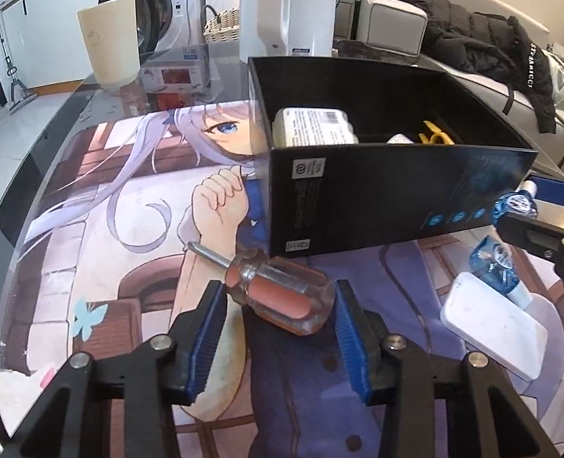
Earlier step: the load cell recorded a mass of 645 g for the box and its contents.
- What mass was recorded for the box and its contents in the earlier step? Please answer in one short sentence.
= The recorded mass was 645 g.
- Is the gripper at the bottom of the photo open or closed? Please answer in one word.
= Open
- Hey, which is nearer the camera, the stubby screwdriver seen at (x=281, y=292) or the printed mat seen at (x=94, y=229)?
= stubby screwdriver
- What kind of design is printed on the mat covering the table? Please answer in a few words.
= An anime-style character illustration
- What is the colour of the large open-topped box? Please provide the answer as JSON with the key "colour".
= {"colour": "black"}
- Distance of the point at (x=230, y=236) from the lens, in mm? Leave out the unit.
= 167
